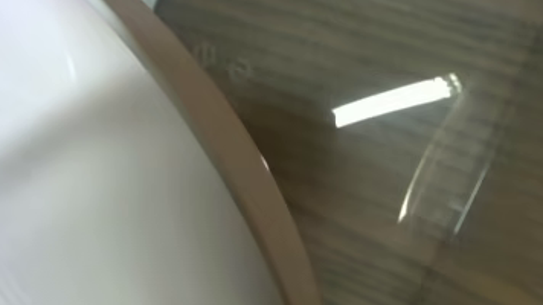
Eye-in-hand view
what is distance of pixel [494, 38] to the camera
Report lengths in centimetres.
Around 19.5 centimetres.
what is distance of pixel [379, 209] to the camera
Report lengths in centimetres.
Around 20.0 centimetres.
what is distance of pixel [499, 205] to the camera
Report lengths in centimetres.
Around 19.6 centimetres.
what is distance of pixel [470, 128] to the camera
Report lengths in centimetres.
Around 19.6 centimetres.
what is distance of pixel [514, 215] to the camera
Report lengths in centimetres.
Around 19.6 centimetres.
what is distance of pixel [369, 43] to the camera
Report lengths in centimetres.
Around 19.9 centimetres.
